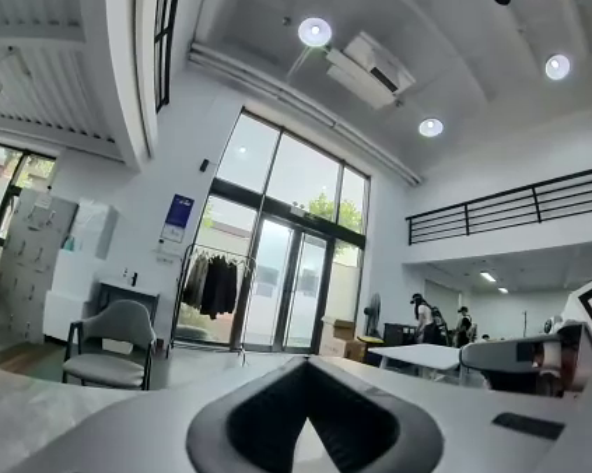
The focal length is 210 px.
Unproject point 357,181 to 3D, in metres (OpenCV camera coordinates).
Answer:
(1.515, -1.392, 5.094)

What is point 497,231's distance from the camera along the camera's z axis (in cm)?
319.6

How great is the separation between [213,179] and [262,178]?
3.036 feet

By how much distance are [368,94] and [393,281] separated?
4057 mm

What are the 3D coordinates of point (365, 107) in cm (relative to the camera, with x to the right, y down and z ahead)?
(165.0, -316.5, 461.4)

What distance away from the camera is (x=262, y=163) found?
3.975 metres

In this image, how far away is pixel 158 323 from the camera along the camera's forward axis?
240.6cm

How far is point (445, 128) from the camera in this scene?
4529mm

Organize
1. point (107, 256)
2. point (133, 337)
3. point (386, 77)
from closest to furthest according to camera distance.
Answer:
point (133, 337) < point (107, 256) < point (386, 77)

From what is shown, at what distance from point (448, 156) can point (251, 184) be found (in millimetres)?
4972

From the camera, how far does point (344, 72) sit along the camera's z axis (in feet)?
11.204

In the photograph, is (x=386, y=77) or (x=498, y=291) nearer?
(x=386, y=77)

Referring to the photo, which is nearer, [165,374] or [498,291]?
[165,374]

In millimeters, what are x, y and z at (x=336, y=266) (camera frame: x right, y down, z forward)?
(839, 620, 4290)

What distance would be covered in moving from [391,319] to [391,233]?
2021 mm

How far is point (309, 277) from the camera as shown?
13.097ft

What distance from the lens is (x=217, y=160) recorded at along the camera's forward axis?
3.289 metres

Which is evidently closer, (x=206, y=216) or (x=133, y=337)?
(x=133, y=337)

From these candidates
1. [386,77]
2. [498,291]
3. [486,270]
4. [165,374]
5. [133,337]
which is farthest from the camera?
[498,291]

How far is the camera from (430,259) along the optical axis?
13.945ft

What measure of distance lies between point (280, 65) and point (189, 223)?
3910 mm

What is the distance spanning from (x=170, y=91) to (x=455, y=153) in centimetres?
639.0

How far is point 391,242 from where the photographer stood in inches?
185.02
